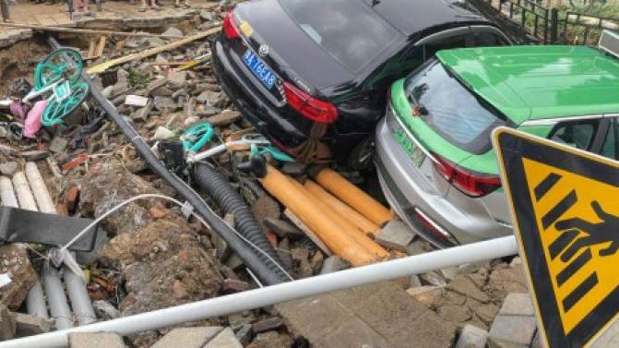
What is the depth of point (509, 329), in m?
3.280
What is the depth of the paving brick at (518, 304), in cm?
351.6
